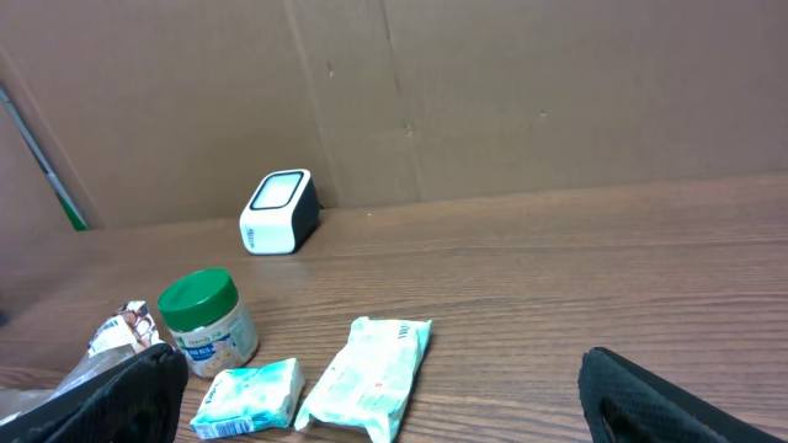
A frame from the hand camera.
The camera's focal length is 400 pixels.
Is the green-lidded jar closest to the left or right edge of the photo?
left
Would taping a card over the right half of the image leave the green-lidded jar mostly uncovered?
yes
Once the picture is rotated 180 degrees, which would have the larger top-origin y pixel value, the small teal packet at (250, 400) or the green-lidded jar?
the green-lidded jar
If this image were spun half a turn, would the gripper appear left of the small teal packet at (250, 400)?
yes
